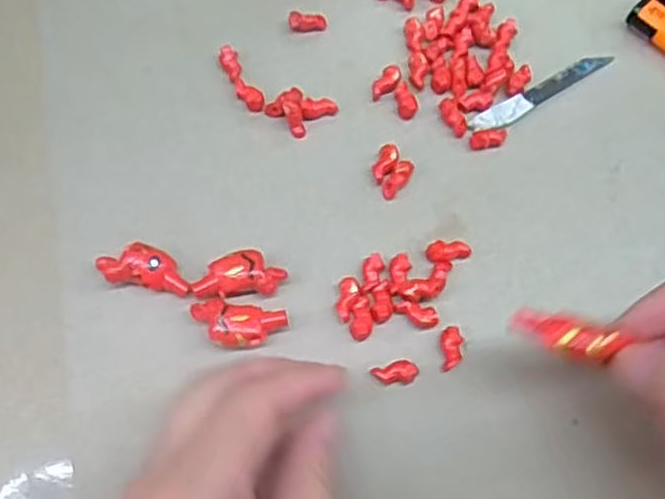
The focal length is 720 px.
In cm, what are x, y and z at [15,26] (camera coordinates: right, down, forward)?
(-15.5, -10.9, 34.9)

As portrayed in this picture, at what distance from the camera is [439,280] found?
29.9cm

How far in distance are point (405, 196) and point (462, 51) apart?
8.3 cm

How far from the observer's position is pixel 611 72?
1.169ft

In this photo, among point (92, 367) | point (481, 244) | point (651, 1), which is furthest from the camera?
point (651, 1)

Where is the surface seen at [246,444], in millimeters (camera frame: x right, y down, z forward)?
(-25, 58, 208)

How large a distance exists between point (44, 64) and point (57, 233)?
90mm

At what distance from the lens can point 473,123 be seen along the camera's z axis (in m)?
0.340

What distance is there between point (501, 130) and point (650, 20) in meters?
0.093

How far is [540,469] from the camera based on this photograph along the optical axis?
0.944ft

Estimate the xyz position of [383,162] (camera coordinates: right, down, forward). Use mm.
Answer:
(23, -39, 325)

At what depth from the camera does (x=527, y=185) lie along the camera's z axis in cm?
33.1

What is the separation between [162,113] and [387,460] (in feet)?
0.607

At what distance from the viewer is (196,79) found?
1.122 ft

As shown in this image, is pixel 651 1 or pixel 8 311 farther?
pixel 651 1

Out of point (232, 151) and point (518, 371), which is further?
point (232, 151)

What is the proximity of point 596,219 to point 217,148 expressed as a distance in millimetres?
174

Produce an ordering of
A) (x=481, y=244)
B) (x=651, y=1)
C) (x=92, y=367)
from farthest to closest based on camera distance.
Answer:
(x=651, y=1)
(x=481, y=244)
(x=92, y=367)

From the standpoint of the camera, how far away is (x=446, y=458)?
287 mm

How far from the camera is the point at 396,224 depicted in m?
0.319

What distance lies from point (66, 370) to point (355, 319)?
119 millimetres

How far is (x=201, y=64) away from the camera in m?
0.346

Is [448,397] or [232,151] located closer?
[448,397]
